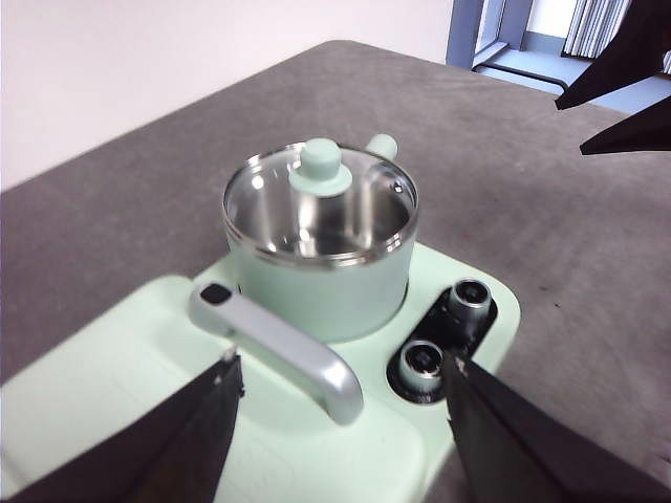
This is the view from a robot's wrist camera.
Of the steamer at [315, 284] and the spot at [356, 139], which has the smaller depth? The steamer at [315, 284]
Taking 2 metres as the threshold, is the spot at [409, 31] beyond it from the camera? No
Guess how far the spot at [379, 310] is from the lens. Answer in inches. 15.1 inches
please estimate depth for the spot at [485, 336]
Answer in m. 0.393 metres
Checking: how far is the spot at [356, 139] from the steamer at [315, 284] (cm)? 45.6 centimetres
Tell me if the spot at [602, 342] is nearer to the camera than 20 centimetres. No
